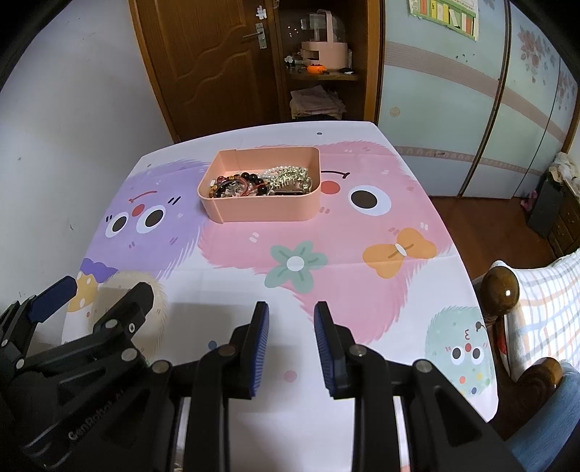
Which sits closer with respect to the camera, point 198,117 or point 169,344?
point 169,344

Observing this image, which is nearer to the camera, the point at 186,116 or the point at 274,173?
the point at 274,173

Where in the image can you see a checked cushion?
[544, 301]

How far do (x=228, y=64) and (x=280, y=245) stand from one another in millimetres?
1445

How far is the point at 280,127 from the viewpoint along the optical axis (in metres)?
0.487

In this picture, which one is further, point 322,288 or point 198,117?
point 198,117

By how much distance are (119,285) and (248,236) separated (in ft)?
0.734

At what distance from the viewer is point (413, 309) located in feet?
0.719

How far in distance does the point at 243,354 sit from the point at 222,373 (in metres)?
0.013

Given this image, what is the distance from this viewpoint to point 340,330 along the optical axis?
3.77 inches

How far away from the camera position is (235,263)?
0.274 meters

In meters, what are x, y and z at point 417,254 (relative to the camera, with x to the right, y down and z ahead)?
(0.168, 0.006, 0.259)

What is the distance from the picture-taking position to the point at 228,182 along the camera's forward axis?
34.0 centimetres

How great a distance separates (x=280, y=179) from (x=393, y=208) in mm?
175

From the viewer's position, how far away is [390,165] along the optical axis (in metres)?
0.374

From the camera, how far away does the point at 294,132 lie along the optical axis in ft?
1.523

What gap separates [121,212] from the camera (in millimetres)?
368

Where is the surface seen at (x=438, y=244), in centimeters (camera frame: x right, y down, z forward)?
(21.0, -0.8, 26.5)
